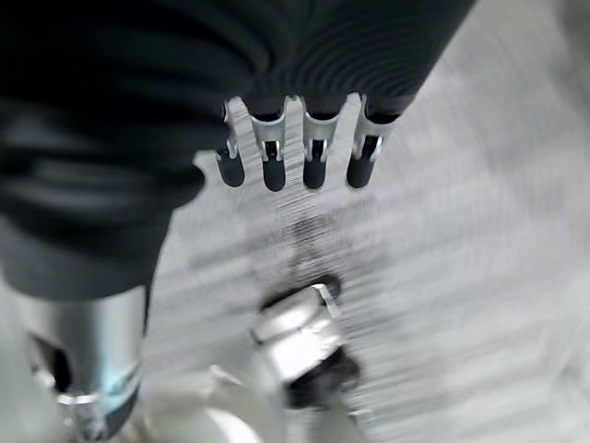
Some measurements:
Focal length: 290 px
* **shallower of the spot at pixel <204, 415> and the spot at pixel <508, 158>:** spot at pixel <204, 415>
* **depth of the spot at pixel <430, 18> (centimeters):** 6
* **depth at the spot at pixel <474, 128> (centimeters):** 52
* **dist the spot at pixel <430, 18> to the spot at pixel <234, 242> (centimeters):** 55
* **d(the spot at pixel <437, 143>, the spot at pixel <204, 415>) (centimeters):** 55
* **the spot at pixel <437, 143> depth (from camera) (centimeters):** 53
